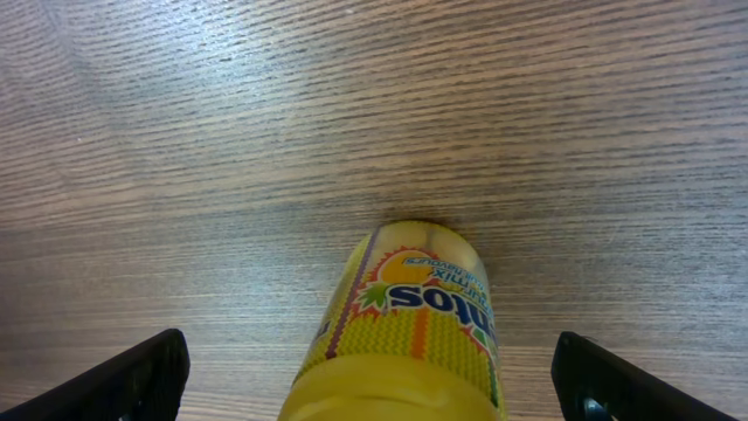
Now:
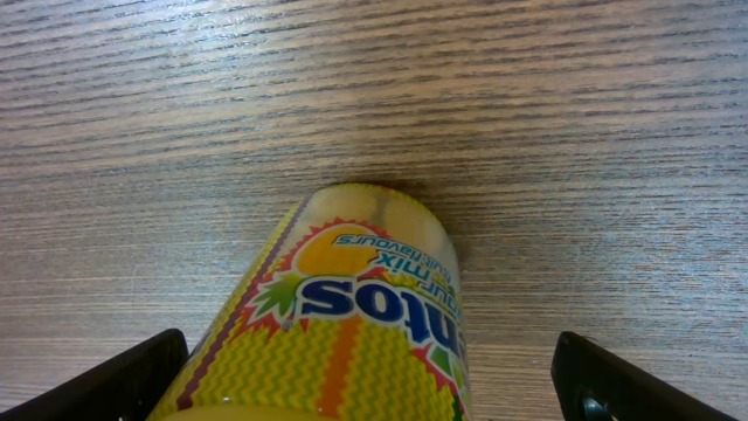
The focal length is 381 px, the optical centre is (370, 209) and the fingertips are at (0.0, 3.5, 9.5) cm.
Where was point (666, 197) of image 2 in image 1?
[644, 226]
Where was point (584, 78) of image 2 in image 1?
[573, 145]
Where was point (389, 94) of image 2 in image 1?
[434, 157]
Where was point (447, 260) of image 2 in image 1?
[479, 275]
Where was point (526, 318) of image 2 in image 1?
[545, 324]
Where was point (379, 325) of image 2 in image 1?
[440, 312]
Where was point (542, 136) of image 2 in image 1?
[546, 184]
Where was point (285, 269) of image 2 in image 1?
[374, 280]
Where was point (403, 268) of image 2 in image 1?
[451, 279]
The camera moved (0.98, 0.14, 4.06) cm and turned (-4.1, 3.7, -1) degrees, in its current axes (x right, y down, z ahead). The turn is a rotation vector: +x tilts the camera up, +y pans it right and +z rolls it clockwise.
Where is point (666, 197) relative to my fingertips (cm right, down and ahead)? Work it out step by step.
Same point in image 1: (644, 226)
Lens distortion: small
Corrected for the turn = (644, 226) rotated by (4.1, -3.7, 1) degrees = (608, 203)
Shift in x = 608 - 666 = -58 px
Pixels from centre = 608 - 370 = 238 px
Depth = (focal length * move right - pixels from centre * move ahead) / shift = (381 * 0.98 - 238 * 4.06) / (-58) = (373.38 - 966.28) / (-58) = -592.9 / (-58) = 10.2 cm
Right of the camera: about 8.1 cm
Down from the camera: about -0.3 cm
From the fingertips = (right, down, depth) - fingertips = (8.1, -0.3, 10.2) - (0.0, 3.5, 9.5) = (8.1, -3.8, 0.7) cm
Between the fingers? no
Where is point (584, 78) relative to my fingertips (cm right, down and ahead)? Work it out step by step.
Same point in image 1: (573, 145)
Lens distortion: small
Corrected for the turn = (573, 145) rotated by (4.1, -3.7, 1) degrees = (546, 122)
Shift in y = 122 - 78 = 44 px
Pixels from centre = 122 - 209 = -87 px
Depth = (focal length * move down - pixels from centre * move ahead) / shift = (381 * 0.14 - (-87) * 4.06) / 44 = (53.34 - (-353.22)) / 44 = 406.56 / 44 = 9.2 cm
Right of the camera = (x - centre x) * depth / focal length = (584 - 370) * 9.2 / 381 = 5.2 cm
Down from the camera = (y - centre y) * depth / focal length = (78 - 209) * 9.2 / 381 = -3.2 cm
From the fingertips = (right, down, depth) - fingertips = (5.2, -3.2, 9.2) - (0.0, 3.5, 9.5) = (5.2, -6.7, -0.3) cm
Between the fingers? no
